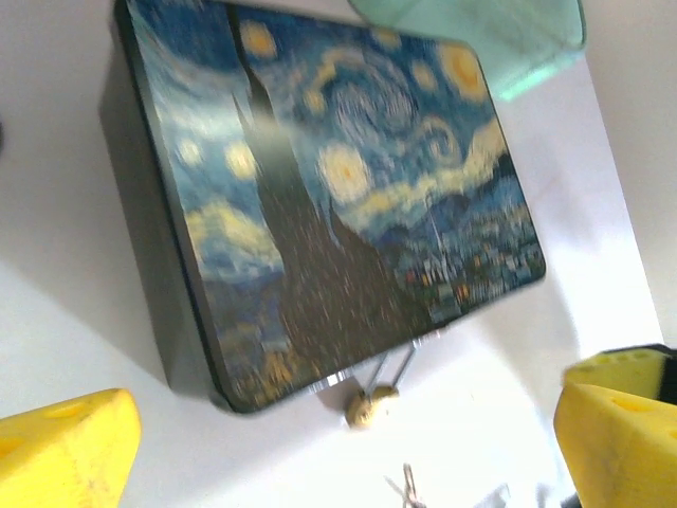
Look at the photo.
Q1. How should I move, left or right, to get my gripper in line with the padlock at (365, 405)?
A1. right

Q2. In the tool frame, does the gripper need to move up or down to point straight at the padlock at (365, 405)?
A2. down

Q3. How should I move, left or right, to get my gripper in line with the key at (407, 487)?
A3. right

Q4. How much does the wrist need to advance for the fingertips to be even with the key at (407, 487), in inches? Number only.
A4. 4.7

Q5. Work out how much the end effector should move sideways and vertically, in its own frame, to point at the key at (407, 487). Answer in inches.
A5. right 1.8, then down 7.9

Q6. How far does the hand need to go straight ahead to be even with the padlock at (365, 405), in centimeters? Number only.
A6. 12.2

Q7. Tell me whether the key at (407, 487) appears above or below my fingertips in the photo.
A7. below

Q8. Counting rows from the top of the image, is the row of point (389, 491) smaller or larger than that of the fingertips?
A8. larger

